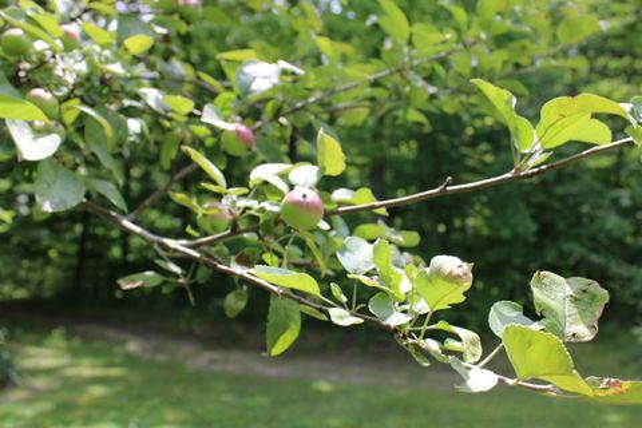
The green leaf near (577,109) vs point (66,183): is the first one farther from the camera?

No.

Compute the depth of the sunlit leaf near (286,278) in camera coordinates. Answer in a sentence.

The range from the camera to the sunlit leaf near (286,278) is 81.6cm.

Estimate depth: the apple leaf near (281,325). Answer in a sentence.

Seen from the camera, the apple leaf near (281,325) lies at a depth of 99.1cm.

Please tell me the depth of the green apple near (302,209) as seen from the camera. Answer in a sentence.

The green apple near (302,209) is at a depth of 97.1cm.

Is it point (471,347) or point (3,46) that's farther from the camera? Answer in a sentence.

Seen from the camera, of point (471,347) and point (3,46) the further one is point (3,46).

